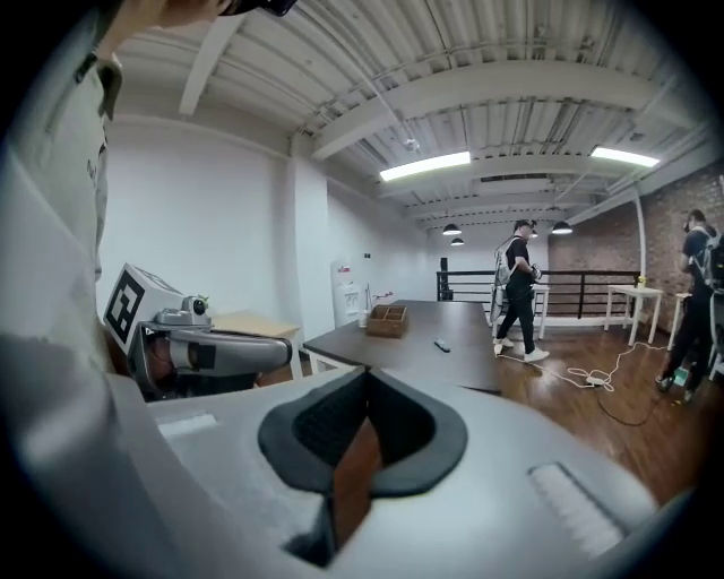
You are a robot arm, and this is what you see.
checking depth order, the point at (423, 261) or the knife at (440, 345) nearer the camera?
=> knife at (440, 345)
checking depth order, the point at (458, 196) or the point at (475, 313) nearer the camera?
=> point at (475, 313)
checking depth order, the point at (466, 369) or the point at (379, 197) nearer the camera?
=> point at (466, 369)
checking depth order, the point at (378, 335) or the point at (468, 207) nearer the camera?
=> point at (378, 335)
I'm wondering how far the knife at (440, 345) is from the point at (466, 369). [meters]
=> 0.18
